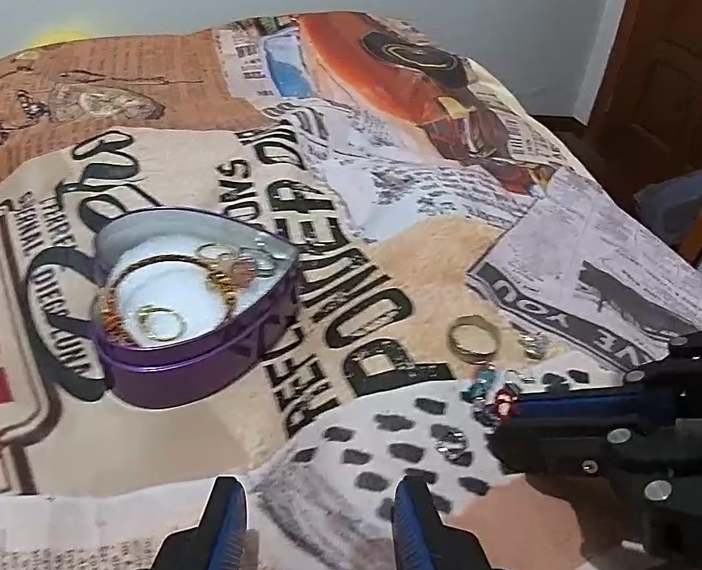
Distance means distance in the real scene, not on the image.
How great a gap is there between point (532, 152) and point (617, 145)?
1735mm

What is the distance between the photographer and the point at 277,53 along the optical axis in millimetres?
658

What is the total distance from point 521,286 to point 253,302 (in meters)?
0.137

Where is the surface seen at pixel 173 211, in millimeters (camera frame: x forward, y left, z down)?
(241, 91, -40)

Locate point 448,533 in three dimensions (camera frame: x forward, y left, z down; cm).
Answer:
(9.0, -2.1, 5.1)

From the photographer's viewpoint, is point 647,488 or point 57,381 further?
point 57,381

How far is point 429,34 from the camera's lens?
1.541m

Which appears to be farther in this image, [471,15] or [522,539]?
[471,15]

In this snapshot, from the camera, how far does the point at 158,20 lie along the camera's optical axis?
1.122 meters

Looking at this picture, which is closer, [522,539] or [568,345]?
[522,539]

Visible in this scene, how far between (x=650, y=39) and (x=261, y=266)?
2.142m

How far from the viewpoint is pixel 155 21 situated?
112.2cm

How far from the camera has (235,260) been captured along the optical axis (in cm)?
22.9

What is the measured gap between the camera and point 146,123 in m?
0.443

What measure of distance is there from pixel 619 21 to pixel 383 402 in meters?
2.269

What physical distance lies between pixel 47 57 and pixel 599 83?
85.01 inches

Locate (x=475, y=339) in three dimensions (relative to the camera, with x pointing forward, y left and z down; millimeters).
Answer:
(196, -51, 21)

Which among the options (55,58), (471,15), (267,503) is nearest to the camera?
(267,503)

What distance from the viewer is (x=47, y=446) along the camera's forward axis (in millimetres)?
154

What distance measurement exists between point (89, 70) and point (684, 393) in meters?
0.686

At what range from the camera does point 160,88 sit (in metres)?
0.549

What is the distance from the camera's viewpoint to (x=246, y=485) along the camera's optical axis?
0.157m

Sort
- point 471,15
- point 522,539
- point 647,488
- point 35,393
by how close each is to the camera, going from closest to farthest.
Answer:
point 647,488 → point 522,539 → point 35,393 → point 471,15
